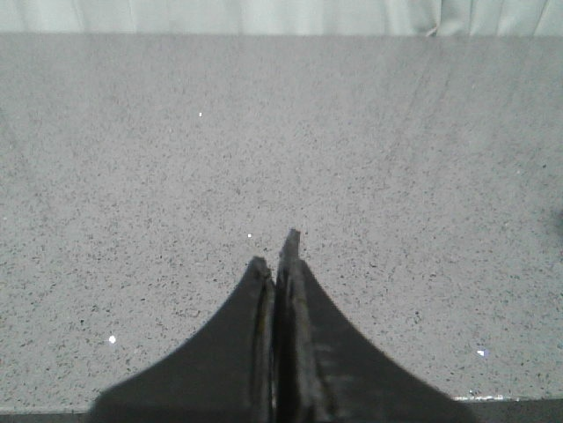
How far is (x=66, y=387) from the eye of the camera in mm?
273

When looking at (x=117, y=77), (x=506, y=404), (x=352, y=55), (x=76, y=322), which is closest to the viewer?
(x=506, y=404)

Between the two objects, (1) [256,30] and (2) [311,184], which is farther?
(1) [256,30]

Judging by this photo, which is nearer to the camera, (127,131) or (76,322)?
(76,322)

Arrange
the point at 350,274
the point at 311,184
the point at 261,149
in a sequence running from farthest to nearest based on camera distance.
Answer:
the point at 261,149 > the point at 311,184 > the point at 350,274

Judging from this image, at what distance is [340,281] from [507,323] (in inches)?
4.79

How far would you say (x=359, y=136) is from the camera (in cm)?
51.1

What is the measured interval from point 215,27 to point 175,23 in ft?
0.226

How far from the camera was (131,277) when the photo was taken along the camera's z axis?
1.123 ft

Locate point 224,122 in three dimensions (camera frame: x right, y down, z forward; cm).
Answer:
(-7.1, -8.6, 53.2)

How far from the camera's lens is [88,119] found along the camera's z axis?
0.532 metres

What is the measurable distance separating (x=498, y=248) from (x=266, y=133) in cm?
27.4

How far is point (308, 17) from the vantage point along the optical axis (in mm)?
752

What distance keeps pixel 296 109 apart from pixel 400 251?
262 millimetres

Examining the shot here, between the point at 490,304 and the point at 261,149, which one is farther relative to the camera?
the point at 261,149

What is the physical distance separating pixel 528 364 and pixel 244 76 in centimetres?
49.7

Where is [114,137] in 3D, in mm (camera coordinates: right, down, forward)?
(-193, -62, 499)

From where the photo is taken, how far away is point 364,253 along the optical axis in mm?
365

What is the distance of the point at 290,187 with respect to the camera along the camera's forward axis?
43.4 cm

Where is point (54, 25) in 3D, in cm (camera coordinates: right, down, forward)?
(-39.2, -28.6, 74.7)

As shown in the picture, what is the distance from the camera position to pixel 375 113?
55.5 centimetres

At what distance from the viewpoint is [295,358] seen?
0.082 m

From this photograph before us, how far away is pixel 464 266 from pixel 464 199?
9.1 cm
